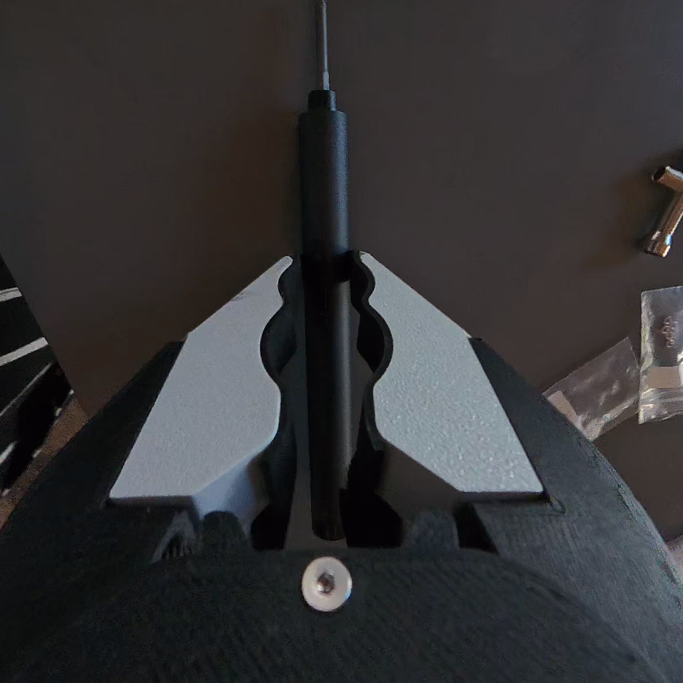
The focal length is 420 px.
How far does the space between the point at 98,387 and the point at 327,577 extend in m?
0.137

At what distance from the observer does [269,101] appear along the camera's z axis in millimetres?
133

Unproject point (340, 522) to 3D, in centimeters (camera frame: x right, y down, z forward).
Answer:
(0.0, 6.5, 16.4)

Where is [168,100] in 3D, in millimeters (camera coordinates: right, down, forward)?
(-57, -80, 128)

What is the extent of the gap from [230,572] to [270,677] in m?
0.012

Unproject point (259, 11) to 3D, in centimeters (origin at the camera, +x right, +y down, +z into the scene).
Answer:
(-2.7, -10.8, 12.3)

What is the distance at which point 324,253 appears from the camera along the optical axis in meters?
0.138

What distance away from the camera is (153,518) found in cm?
6.4

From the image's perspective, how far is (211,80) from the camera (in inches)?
5.05

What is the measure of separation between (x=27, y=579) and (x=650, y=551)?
0.083 metres

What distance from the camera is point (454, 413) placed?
0.260 ft

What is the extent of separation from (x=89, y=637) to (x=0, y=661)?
12 mm

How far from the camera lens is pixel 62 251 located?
0.140 m

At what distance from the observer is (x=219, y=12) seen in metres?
0.122

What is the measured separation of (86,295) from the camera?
14.6cm

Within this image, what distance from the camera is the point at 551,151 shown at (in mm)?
156

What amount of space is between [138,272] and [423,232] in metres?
0.107
